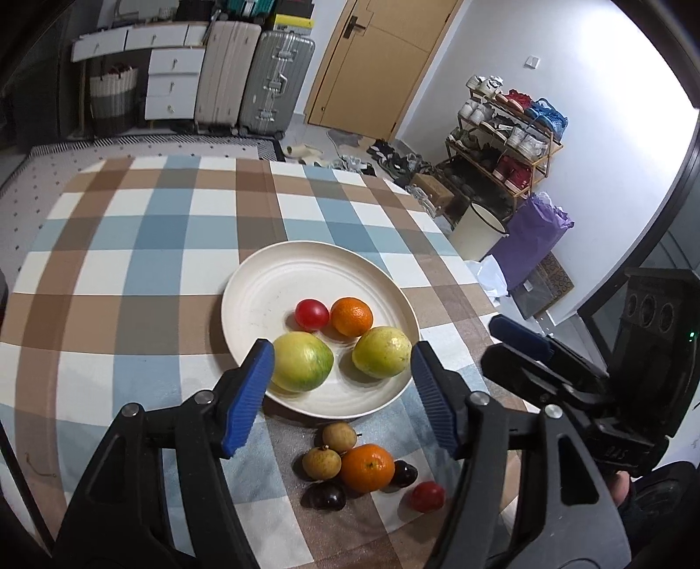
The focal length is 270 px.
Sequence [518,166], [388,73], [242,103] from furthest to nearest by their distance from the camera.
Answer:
[388,73]
[242,103]
[518,166]

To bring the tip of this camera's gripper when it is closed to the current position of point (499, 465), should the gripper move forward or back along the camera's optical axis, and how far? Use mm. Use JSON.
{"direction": "back", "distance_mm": 85}

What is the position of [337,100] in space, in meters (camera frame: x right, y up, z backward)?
(-0.055, 1.768, -2.340)

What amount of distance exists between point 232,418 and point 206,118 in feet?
7.211

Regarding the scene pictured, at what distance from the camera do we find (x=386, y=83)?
7.540 feet

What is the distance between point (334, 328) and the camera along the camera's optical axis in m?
0.320

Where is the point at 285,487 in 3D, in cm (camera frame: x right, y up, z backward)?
(-5.1, -19.3, -18.3)

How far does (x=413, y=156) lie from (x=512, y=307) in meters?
1.596

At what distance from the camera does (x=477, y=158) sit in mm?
1676

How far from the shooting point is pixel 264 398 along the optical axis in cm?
23.8

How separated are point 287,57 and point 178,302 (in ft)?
6.424

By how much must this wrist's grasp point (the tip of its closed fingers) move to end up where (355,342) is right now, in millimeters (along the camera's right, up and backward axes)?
(15, -47, -186)

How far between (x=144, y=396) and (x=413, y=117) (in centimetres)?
331.0

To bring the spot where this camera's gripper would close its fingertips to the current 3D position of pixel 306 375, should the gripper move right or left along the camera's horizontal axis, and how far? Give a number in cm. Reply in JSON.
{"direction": "left", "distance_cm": 3.1}

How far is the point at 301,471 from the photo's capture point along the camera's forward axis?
7.86 inches

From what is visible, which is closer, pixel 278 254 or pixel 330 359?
pixel 330 359

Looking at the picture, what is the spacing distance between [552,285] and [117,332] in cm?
204.2

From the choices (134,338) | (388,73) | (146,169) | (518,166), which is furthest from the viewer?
(388,73)

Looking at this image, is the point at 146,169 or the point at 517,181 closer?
the point at 146,169

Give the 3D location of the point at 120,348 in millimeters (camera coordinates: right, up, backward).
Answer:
(-232, -78, -202)

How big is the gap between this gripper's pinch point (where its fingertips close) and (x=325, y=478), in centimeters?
15.3

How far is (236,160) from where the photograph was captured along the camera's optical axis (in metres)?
0.518

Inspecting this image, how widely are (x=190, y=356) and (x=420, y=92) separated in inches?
128.30

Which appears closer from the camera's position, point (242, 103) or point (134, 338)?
point (134, 338)

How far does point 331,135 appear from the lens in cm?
251.4

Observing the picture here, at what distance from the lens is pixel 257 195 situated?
0.456 meters

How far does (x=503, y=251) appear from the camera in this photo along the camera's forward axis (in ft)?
4.937
